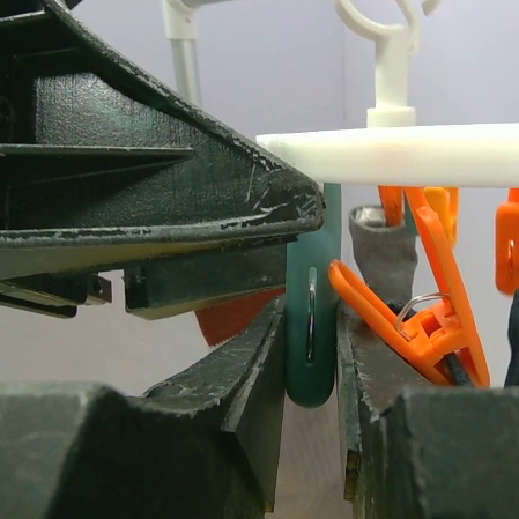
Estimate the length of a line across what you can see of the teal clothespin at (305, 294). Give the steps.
True size ≈ 1.4 cm
Edges: (286, 294), (337, 296)
Size in the image = √((337 − 286)² + (296 − 294)²) = 51 px
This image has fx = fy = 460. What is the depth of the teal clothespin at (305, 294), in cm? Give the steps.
Depth = focal length × true size ÷ size in the image = 460 × 1.4 ÷ 51 = 12.6 cm
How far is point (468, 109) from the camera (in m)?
0.58
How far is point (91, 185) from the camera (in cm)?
11.0
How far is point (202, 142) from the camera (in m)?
0.11
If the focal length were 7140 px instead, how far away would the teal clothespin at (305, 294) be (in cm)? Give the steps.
Depth = focal length × true size ÷ size in the image = 7140 × 1.4 ÷ 51 = 196.0 cm
